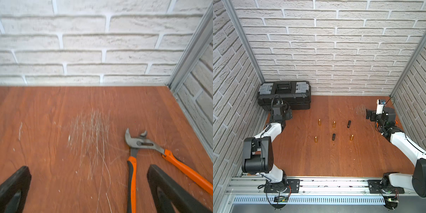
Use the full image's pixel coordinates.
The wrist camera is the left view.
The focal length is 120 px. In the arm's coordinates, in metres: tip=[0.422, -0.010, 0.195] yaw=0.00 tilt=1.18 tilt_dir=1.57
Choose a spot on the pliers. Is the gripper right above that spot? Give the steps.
Pliers: pixel (139, 143)
Where the gripper would land: (91, 200)
Offset right in the image ≈ 0.115 m
Offset up in the image ≈ 0.102 m
Image right, in the arm's axes = (cos(yaw), sin(yaw)) = (cos(0.00), sin(0.00)) = (1.000, 0.000)
Image up, in the arm's axes = (-sin(yaw), cos(yaw)) = (0.000, 1.000)
Move = offset right × image right + offset up × image up = 0.115 × (1.000, 0.000) + 0.102 × (0.000, 1.000) = (0.115, 0.102) m
Target = tip + move = (0.422, -0.010) + (0.115, 0.102) = (0.537, 0.092) m
Length of the move = √(0.115² + 0.102²) = 0.154 m
Lined up (within 0.02 m)? 0.154 ≥ 0.02, so no
